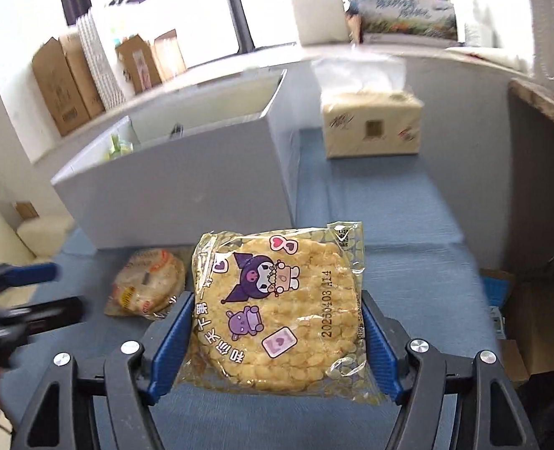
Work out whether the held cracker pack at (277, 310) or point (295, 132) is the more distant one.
point (295, 132)

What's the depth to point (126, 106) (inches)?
20.6

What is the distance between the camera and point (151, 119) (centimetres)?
37.8

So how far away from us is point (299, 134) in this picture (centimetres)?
42.4

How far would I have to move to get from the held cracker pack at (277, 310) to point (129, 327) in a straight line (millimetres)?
184

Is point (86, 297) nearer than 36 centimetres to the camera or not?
Yep.

